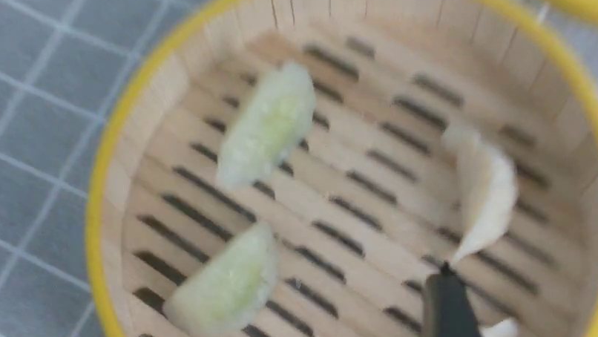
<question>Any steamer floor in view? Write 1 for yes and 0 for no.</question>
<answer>1</answer>
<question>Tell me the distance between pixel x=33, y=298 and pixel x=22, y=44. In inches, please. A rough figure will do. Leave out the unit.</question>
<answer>6</answer>
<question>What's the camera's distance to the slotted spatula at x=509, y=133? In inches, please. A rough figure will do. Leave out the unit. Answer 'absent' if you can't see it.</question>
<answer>absent</answer>
